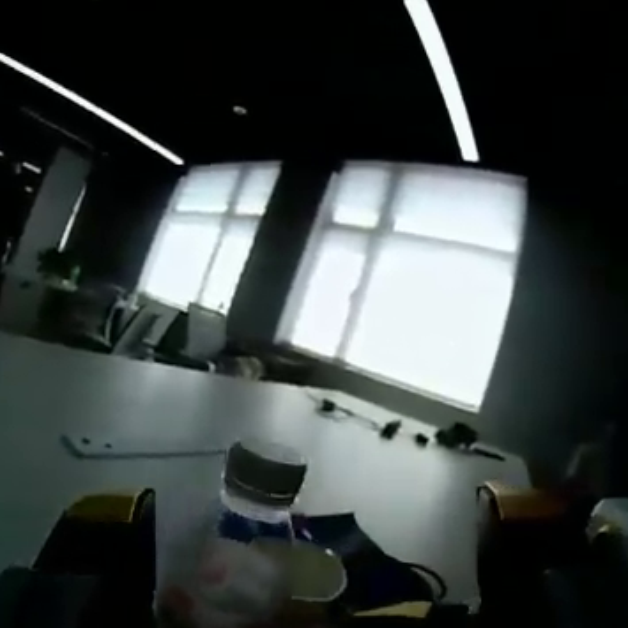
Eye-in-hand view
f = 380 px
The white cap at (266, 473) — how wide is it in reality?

3 cm or so.

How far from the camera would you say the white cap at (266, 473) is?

Looks like 14 cm.

